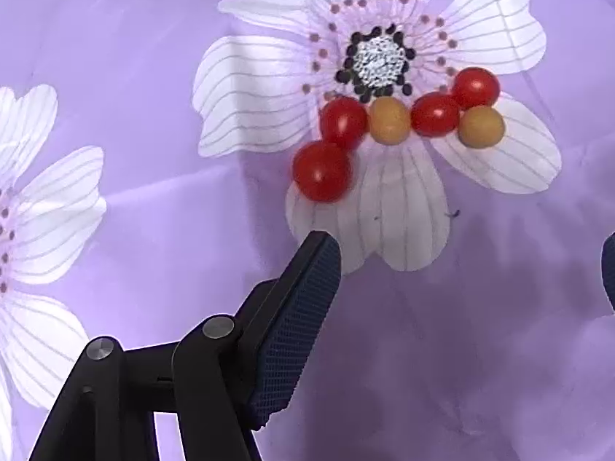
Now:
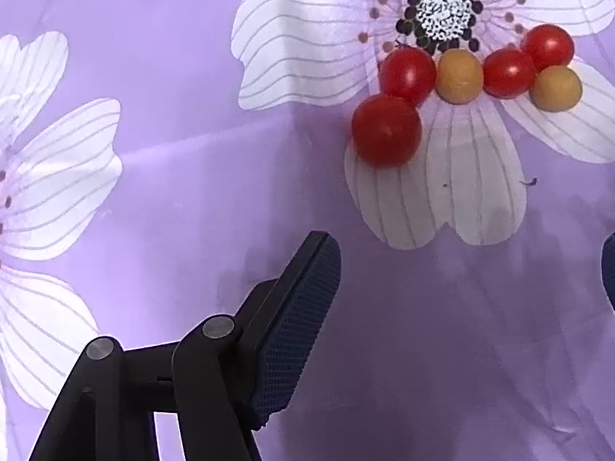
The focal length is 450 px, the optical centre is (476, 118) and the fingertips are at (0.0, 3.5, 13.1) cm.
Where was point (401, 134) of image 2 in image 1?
[335, 175]
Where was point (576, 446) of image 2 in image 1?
[479, 448]
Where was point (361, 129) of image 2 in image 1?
[301, 172]
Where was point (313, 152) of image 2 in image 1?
[259, 193]
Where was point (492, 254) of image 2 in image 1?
[418, 278]
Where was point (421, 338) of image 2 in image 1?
[351, 351]
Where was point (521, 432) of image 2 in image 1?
[432, 434]
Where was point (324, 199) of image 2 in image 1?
[268, 233]
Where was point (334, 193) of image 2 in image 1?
[277, 228]
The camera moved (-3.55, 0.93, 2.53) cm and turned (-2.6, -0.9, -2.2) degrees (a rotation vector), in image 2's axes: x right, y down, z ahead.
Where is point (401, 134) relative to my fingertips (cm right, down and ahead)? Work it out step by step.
Match in image 1: (335, 175)
Lens distortion: too large to triangulate
Depth by eye ≈ 18.6 cm
Right of the camera = (x - centre x) · depth / focal length = (401 - 476) · 18.6 / 450 = -3.1 cm
Down from the camera = (y - centre y) · depth / focal length = (134 - 118) · 18.6 / 450 = 0.7 cm
From the fingertips = (right, down, depth) - fingertips = (-3.1, 0.7, 18.6) - (0.0, 3.5, 13.1) = (-3.1, -2.8, 5.5) cm
Between the fingers? no
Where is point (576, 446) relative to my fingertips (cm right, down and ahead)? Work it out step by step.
Match in image 1: (479, 448)
Lens distortion: too large to triangulate
Depth by eye ≈ 12.8 cm
Right of the camera ≈ 3.6 cm
Down from the camera ≈ 11.9 cm
From the fingertips = (right, down, depth) - fingertips = (3.6, 11.9, 12.8) - (0.0, 3.5, 13.1) = (3.6, 8.4, -0.3) cm
Between the fingers? no
